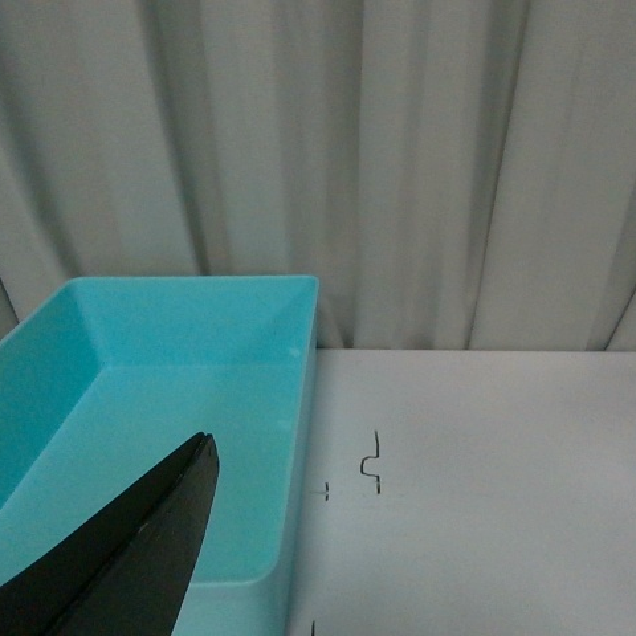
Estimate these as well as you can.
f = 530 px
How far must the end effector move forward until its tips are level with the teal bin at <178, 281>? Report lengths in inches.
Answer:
approximately 14.9 inches
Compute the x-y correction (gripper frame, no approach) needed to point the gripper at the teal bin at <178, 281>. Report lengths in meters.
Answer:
0.195 meters to the left, then 0.145 meters down
